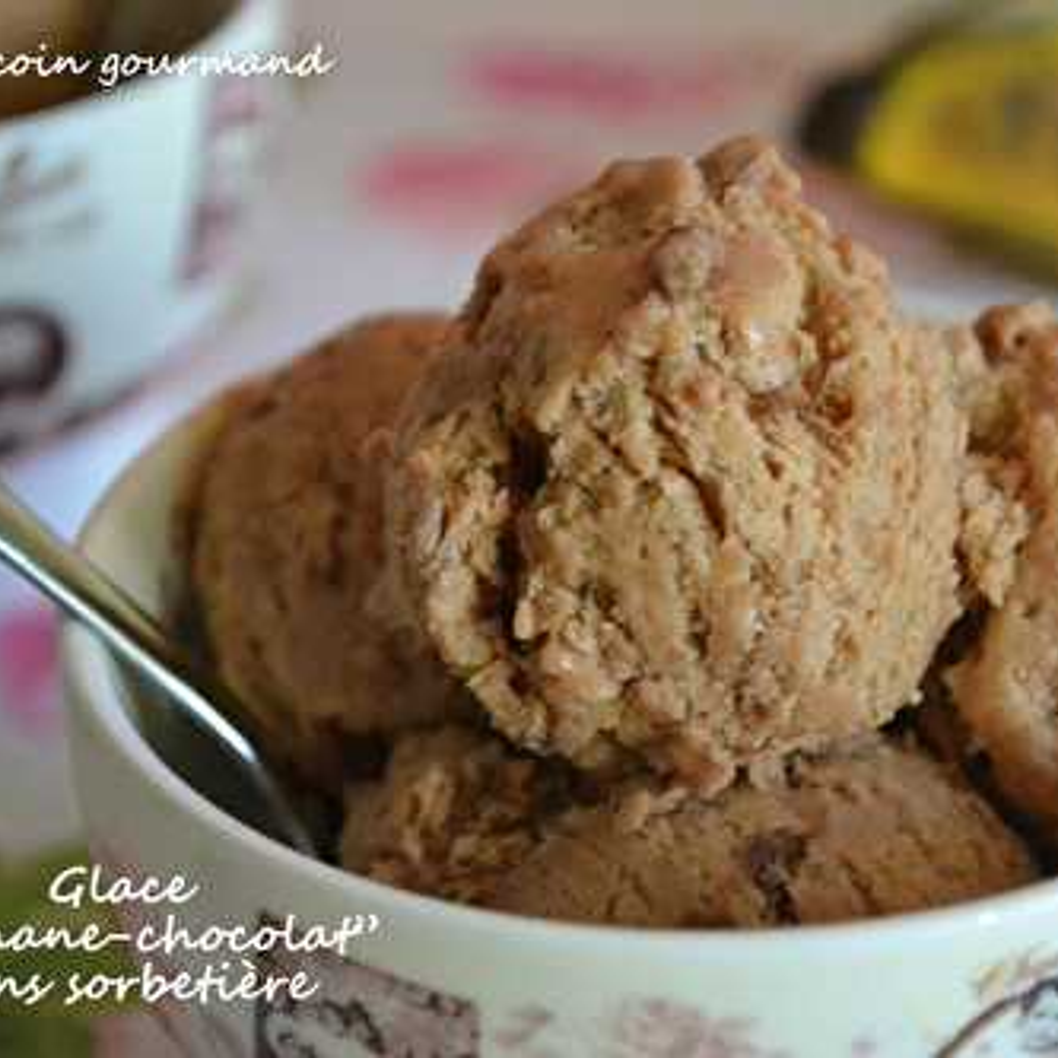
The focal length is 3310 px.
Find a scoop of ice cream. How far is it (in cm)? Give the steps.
Position in the image: (681, 840)
Edges: (351, 834), (1024, 846)
Apparent span = sqrt((1024 - 351)^2 + (846 - 834)^2) = 673 px
Physical span ≈ 6.0 cm
Distance = focal length * physical span / apparent span = 3310 * 6.0 / 673 = 29.5 cm
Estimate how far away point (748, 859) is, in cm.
29.3
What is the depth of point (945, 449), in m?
0.301
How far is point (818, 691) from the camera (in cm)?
29.0
